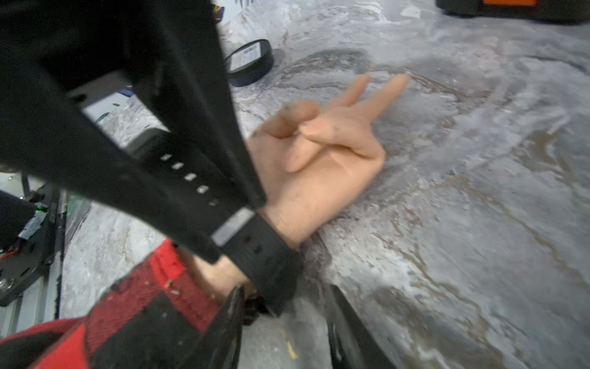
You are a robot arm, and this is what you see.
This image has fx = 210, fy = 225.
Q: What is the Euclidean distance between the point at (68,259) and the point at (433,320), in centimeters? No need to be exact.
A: About 32cm.
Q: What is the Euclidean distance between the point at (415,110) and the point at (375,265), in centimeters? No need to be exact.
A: About 13cm.
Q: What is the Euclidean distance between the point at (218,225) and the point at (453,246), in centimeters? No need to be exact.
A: About 12cm.
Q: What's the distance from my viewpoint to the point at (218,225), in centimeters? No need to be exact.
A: It's 8cm away.
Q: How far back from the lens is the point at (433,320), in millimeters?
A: It's about 100mm away.
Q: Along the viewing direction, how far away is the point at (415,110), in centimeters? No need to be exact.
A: About 17cm from the camera.
